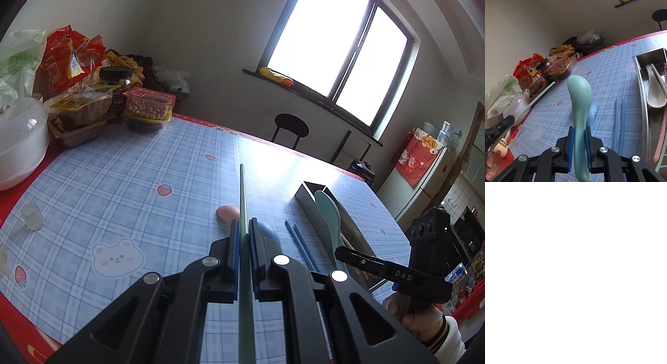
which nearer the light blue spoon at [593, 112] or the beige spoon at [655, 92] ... The beige spoon.
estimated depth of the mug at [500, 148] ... 349 mm.
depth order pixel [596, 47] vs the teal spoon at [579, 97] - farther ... Pixel [596, 47].
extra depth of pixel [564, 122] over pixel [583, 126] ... 163 mm.
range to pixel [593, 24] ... 1062 mm.
